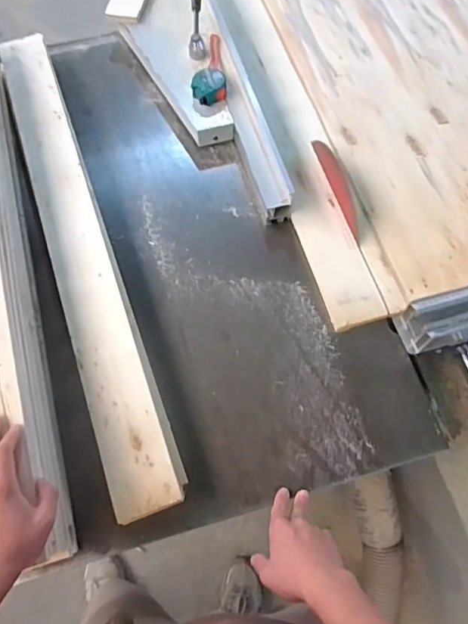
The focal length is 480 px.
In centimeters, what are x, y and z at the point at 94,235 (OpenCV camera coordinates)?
(-22.3, -12.1, 77.7)

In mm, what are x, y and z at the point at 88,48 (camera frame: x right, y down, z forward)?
(-292, -529, 993)

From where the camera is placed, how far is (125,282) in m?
0.797

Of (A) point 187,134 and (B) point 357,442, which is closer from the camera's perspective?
(B) point 357,442

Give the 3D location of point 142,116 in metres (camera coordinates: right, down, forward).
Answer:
(-0.176, -0.376, 0.945)

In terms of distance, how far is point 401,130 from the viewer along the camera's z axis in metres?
0.937

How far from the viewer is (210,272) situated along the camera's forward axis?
825mm

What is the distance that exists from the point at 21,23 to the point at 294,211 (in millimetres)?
1485

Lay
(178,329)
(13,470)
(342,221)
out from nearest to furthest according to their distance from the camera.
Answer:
1. (13,470)
2. (178,329)
3. (342,221)

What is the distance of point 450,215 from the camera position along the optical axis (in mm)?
861

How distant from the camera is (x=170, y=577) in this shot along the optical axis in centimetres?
121.8

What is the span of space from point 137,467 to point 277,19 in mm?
923

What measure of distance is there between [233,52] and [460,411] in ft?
2.667

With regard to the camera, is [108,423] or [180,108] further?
[180,108]

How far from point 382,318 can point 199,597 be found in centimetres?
89.3

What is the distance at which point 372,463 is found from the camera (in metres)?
0.701

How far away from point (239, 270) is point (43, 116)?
435mm

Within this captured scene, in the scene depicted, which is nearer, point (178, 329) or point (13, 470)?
point (13, 470)

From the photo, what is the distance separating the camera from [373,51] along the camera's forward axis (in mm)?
1005

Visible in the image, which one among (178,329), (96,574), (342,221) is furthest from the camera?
(96,574)

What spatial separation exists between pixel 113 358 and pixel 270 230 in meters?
0.359

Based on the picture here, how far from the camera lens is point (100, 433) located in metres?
0.654

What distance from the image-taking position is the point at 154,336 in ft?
2.503
